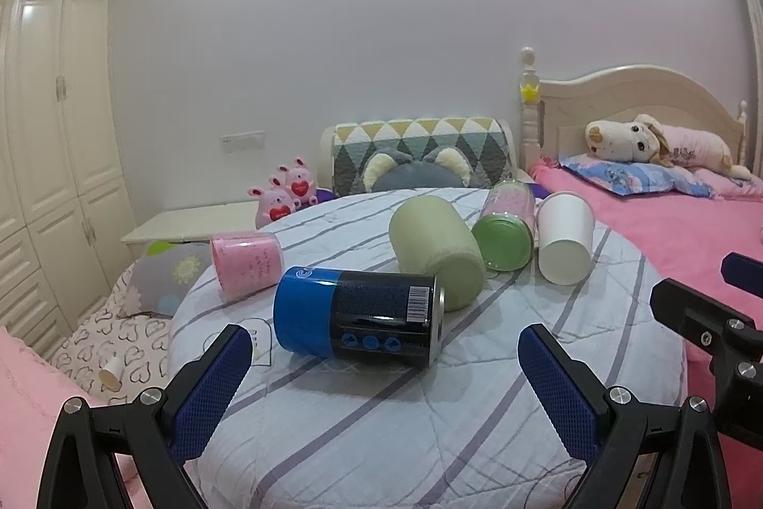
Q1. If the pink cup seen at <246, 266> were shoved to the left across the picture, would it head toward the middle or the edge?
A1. the edge

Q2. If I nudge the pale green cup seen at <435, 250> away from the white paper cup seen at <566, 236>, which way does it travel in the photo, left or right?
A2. left

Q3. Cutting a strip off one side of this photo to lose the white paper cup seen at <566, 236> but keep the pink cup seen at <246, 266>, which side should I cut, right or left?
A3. right

